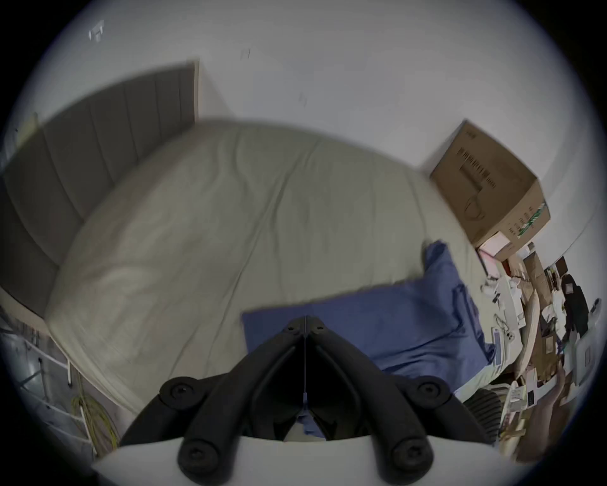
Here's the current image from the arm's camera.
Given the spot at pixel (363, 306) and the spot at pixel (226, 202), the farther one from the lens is the spot at pixel (226, 202).
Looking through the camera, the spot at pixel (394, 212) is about 55 cm away.
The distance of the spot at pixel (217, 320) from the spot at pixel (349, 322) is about 23 cm.
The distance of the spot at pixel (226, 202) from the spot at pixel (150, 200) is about 23 cm.
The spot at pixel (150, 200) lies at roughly 36 cm from the camera.
